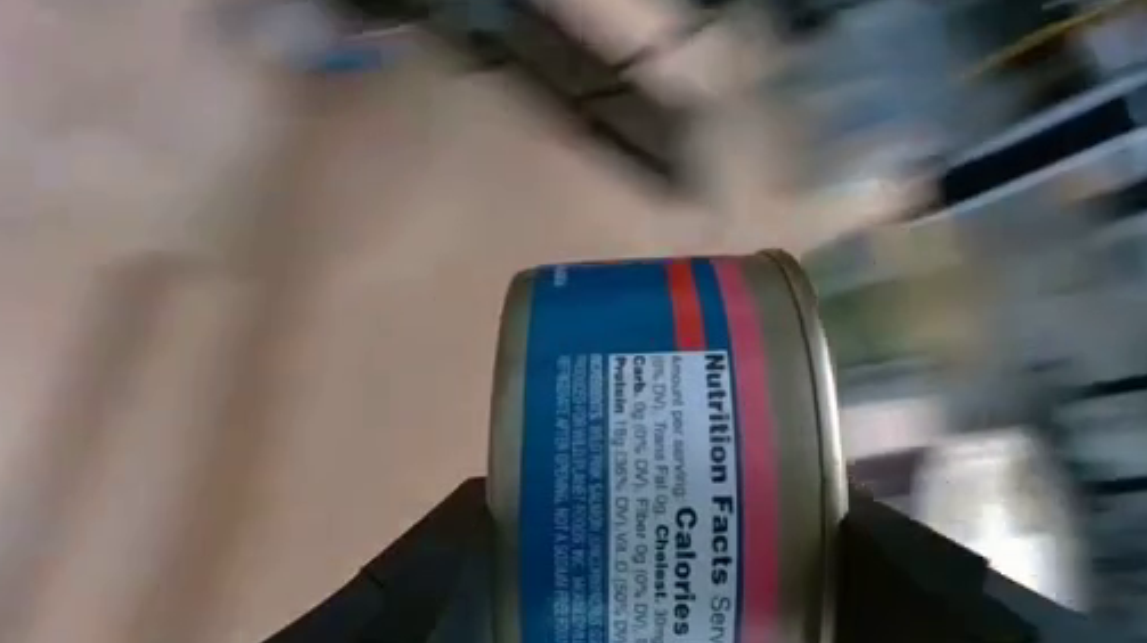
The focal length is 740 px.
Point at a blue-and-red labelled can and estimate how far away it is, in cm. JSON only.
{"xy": [669, 466], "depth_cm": 9.2}
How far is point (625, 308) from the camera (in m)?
0.104
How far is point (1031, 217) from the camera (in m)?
3.472
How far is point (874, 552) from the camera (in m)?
0.080
